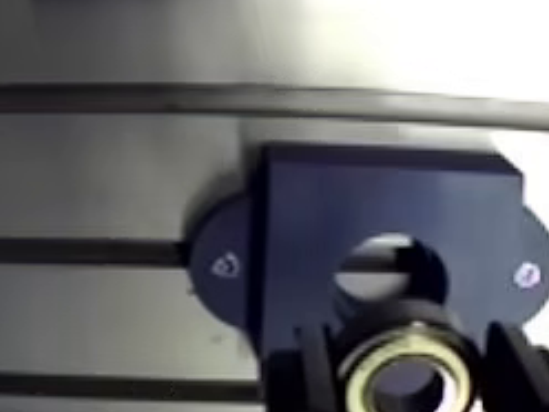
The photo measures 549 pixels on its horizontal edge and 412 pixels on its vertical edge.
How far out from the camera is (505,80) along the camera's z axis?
25.4 centimetres

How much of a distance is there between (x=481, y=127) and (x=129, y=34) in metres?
0.111

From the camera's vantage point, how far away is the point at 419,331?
17.6 centimetres

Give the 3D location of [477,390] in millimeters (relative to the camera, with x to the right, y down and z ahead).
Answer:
(44, 39, 176)

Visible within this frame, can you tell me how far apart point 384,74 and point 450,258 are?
5.8 cm

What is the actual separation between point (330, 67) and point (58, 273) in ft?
0.354

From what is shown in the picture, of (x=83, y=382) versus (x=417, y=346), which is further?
(x=83, y=382)

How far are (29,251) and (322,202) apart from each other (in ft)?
0.324

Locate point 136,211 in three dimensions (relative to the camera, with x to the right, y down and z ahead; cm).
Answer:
(-4.3, 0.2, 26.3)

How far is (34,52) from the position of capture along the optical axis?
9.66 inches

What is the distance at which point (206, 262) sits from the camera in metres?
0.259

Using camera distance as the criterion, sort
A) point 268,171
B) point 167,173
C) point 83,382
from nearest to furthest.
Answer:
1. point 268,171
2. point 167,173
3. point 83,382

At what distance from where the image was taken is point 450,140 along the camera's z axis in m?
0.260

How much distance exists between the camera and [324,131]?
0.258m

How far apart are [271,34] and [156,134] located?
0.150 ft

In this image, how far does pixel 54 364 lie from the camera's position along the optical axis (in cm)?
27.8

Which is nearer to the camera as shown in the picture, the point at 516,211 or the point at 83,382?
the point at 516,211

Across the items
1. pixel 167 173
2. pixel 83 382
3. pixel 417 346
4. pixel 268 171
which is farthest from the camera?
pixel 83 382

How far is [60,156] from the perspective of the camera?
0.840 ft

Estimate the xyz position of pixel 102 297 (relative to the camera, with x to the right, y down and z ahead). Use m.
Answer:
(-0.056, 0.030, 0.272)

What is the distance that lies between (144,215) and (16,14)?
0.243 ft

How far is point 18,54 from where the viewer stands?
24.5cm

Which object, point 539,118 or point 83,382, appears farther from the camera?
point 83,382
